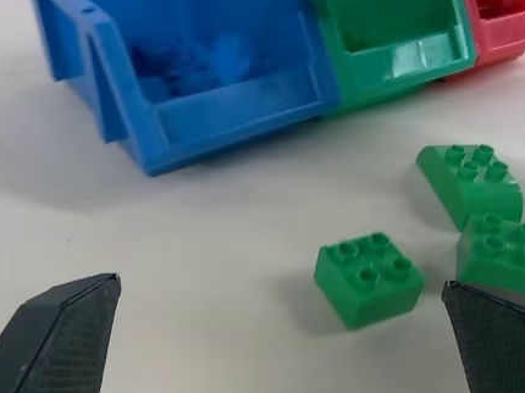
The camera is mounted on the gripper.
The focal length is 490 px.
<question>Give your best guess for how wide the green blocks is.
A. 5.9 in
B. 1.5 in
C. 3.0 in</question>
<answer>B. 1.5 in</answer>
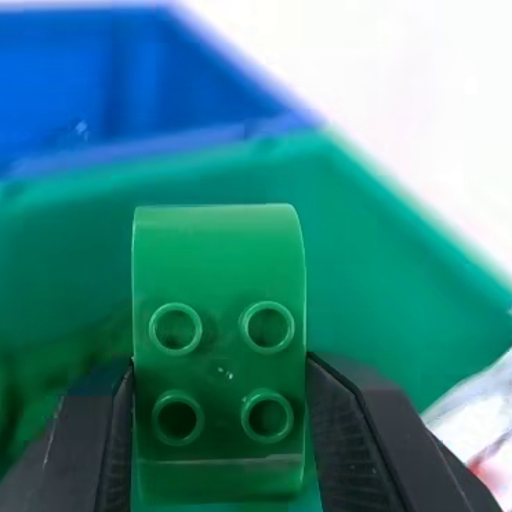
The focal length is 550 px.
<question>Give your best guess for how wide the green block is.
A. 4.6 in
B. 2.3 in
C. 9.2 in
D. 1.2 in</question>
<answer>D. 1.2 in</answer>
